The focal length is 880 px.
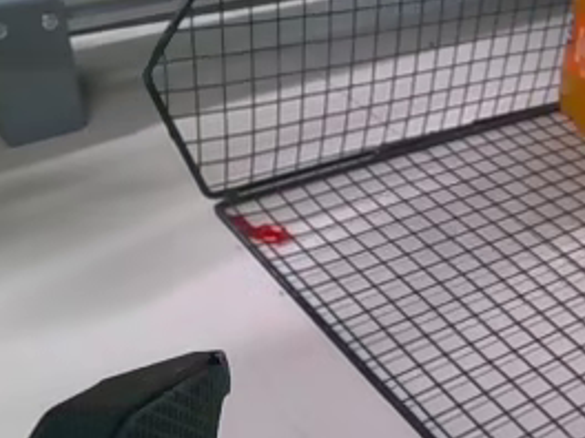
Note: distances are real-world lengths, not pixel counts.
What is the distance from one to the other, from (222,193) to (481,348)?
0.494 ft

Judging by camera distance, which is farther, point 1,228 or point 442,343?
point 1,228

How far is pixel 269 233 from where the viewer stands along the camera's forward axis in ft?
1.321

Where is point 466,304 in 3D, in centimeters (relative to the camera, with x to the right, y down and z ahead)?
(7.2, 3.5, 35.9)

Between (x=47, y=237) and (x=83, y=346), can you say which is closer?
(x=83, y=346)

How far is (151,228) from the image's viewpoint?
0.407 m

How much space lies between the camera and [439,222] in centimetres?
41.1

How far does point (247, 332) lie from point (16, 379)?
0.273 feet

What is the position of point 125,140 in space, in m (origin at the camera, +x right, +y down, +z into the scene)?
(-0.083, -0.038, 0.473)

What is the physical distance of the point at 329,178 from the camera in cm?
44.4

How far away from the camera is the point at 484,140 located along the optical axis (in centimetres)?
47.6

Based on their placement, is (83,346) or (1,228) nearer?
(83,346)

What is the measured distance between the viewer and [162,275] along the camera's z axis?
37.8 centimetres

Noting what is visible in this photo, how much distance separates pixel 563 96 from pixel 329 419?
0.265 m

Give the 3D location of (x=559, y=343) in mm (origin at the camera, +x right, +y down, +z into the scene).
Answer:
(107, 50, 338)

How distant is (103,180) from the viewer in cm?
44.0

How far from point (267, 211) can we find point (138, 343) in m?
0.102

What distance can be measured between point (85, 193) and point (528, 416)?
23.4 centimetres

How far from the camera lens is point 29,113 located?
46.5 centimetres

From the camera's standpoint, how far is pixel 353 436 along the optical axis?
0.979 ft

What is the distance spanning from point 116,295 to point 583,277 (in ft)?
0.651
